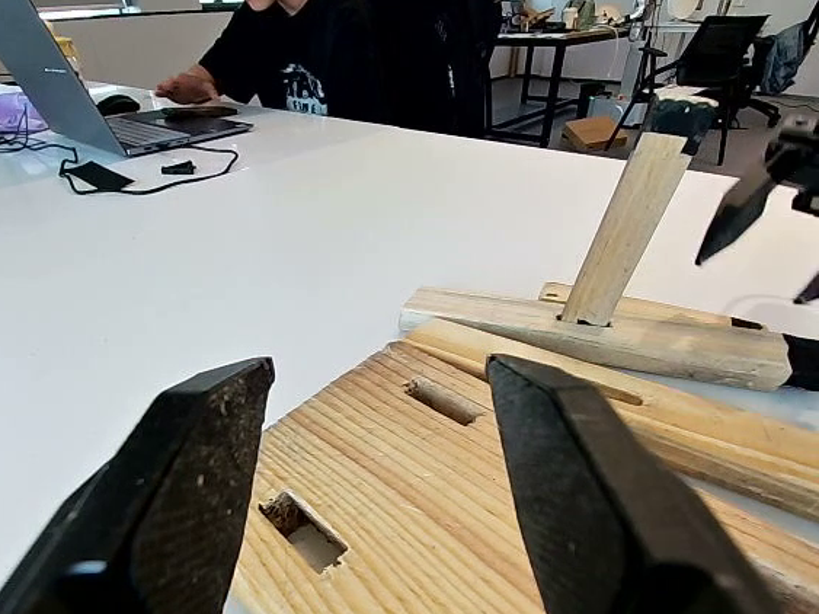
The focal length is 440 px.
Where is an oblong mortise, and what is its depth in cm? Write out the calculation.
Location: (313, 543)
Edge pixels: (273, 499), (338, 564)
Size in pixels = √((338 − 273)² + (564 − 499)²) = 92 px
Physical size ≈ 3.7 cm
Depth = focal length × physical size / size in pixels = 440 × 3.7 / 92 = 17.7 cm
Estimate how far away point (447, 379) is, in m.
0.238
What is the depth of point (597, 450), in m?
0.060
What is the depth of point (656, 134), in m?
0.213
